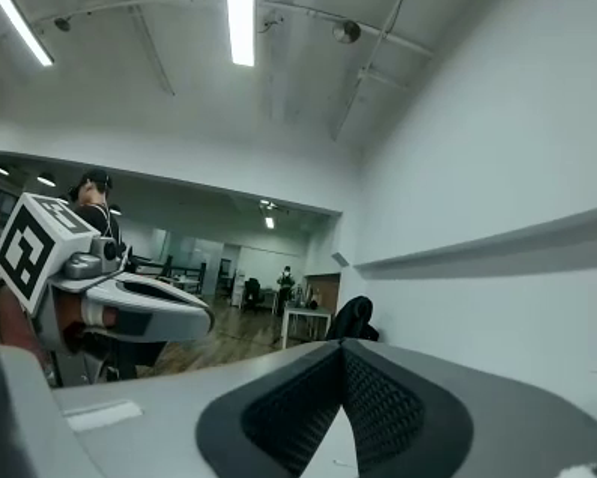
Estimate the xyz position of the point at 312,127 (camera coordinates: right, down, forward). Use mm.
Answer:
(160, -1690, 3192)

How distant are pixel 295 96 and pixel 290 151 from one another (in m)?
0.749

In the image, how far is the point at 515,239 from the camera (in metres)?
0.711

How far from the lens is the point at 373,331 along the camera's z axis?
1860mm

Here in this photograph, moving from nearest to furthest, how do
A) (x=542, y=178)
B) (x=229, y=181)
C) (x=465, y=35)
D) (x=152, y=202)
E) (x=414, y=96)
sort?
(x=542, y=178) < (x=465, y=35) < (x=414, y=96) < (x=229, y=181) < (x=152, y=202)

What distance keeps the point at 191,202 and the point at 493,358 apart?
6.355 metres

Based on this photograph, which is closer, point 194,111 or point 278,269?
point 194,111

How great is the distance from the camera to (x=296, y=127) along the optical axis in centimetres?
317.1

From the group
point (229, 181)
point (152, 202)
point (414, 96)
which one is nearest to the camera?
point (414, 96)

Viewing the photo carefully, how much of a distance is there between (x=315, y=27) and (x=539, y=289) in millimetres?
2491

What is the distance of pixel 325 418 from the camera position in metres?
0.087

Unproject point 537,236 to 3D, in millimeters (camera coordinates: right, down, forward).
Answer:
(967, 0, 607)

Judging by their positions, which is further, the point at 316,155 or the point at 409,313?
the point at 316,155

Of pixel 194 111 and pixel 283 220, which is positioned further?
pixel 283 220

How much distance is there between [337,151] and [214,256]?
4.182 m

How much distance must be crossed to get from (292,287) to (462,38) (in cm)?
552.6

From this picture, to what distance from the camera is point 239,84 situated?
256.3 cm

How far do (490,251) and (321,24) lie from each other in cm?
222.8

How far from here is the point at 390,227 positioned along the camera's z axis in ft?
6.107

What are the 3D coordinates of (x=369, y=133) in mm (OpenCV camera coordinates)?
(942, -1487, 2831)

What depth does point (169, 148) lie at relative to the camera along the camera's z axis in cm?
293.9

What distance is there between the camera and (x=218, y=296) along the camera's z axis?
18.932 feet

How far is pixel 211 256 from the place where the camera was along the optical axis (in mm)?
5813
